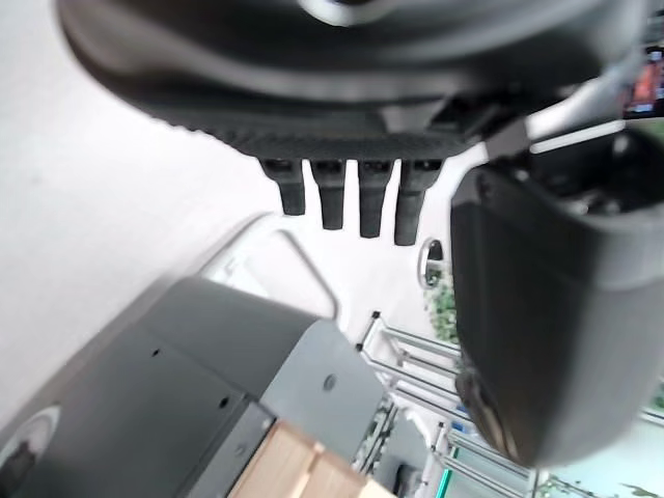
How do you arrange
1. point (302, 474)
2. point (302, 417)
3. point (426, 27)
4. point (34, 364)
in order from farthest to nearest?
point (34, 364) > point (302, 417) > point (302, 474) > point (426, 27)

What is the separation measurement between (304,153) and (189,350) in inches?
18.23

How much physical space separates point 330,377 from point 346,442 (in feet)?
0.461

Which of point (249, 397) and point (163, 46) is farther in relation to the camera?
point (249, 397)

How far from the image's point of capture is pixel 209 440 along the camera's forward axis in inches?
13.30

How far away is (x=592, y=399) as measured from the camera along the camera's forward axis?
0.197 ft

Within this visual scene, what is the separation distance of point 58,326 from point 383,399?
0.575m

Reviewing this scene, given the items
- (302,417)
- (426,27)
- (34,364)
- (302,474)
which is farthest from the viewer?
(34,364)

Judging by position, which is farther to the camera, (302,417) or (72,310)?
(72,310)

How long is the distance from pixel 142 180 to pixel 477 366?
681 mm

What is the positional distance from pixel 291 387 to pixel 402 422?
0.391m

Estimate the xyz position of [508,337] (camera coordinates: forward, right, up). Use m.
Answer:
(0.066, 0.033, -0.016)

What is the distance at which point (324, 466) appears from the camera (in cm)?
32.6

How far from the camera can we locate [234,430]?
339 mm

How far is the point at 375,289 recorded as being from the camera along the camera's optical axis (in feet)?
4.201

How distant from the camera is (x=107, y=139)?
54.0 centimetres

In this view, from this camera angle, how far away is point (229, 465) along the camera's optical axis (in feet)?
1.103

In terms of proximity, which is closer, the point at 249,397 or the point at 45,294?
the point at 249,397

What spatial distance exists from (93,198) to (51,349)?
10.21 inches

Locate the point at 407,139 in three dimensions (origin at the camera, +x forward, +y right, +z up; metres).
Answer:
(0.065, 0.012, 0.025)

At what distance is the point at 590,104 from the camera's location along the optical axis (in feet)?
0.166

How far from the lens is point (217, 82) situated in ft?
0.174

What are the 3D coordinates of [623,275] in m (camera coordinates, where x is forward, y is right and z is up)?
(0.048, 0.041, -0.003)
